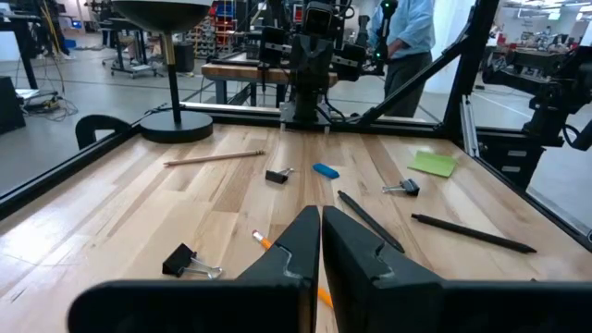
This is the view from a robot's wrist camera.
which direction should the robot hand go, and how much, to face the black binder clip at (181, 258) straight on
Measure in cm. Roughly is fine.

Left: 13 cm / down: 14 cm

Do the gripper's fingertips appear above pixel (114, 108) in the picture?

No

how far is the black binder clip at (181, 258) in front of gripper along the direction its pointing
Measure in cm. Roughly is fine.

Roughly 16 cm

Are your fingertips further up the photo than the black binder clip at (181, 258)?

Yes

